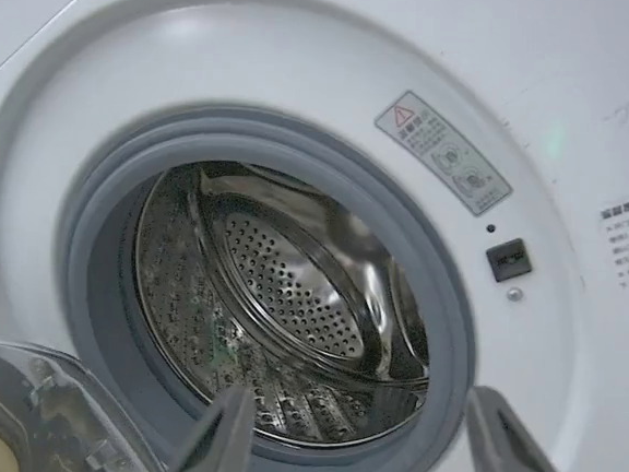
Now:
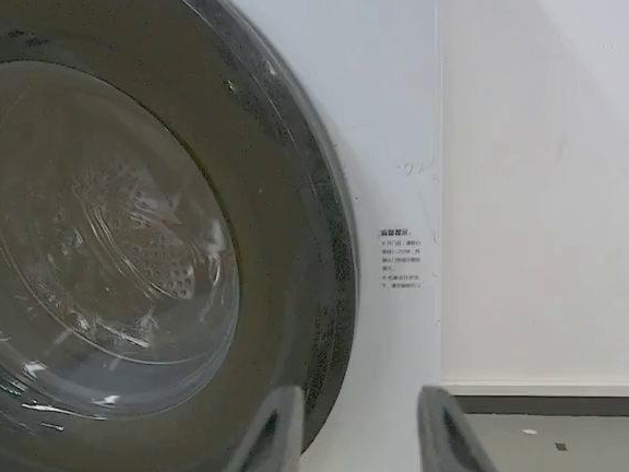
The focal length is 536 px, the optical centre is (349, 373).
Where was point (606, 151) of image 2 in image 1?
out of view
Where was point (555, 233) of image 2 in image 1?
out of view
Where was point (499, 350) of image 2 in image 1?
out of view
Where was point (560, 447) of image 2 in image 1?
out of view
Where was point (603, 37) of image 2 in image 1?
out of view
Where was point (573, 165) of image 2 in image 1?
out of view
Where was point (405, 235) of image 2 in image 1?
out of view
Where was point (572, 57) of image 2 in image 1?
out of view
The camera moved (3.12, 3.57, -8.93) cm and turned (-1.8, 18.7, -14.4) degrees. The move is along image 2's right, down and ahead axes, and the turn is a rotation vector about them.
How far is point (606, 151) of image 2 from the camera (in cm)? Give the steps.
Same point in image 1: out of view, so can't triangulate
Depth: about 80.3 cm
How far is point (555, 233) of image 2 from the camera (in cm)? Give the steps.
Same point in image 1: out of view, so can't triangulate
Depth: about 87.0 cm
